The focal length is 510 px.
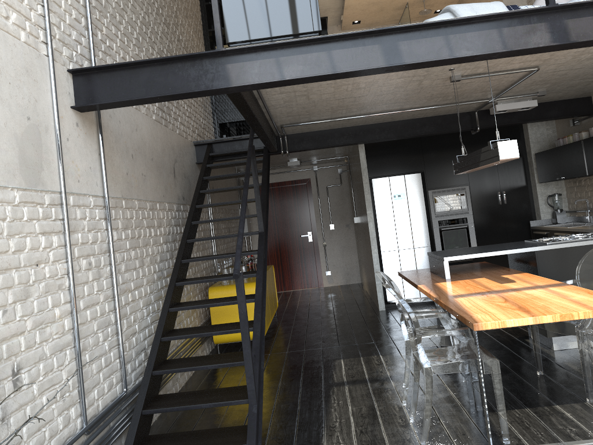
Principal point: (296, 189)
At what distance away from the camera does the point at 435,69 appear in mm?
4118

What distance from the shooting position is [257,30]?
127 inches

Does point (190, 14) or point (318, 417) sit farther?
point (190, 14)

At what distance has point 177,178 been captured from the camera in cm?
542

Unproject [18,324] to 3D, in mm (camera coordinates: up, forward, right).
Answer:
(-622, 2363, -1283)

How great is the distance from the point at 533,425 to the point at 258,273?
2.14 meters

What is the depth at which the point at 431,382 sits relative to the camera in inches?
118

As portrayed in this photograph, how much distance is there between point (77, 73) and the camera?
3.22 m

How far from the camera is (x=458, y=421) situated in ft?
10.8

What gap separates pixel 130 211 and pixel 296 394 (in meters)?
1.99

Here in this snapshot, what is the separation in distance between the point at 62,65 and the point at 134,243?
144 cm

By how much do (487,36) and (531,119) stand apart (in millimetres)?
3576

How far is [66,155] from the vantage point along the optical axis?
9.91 ft

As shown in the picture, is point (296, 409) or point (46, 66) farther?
point (296, 409)

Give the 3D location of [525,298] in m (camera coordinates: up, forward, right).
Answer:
(-0.70, 3.31, 1.48)

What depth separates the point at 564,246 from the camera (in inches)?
176

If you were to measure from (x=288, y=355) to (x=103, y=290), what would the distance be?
2.64 meters

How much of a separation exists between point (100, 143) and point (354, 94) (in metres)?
2.26

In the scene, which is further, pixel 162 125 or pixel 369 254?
pixel 369 254

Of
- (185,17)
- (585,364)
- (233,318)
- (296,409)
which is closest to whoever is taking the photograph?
(585,364)

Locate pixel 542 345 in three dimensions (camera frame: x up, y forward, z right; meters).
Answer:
(-1.43, 4.69, 2.26)

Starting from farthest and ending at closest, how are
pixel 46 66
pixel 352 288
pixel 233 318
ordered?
pixel 352 288, pixel 233 318, pixel 46 66

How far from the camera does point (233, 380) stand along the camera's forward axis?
4.75 m
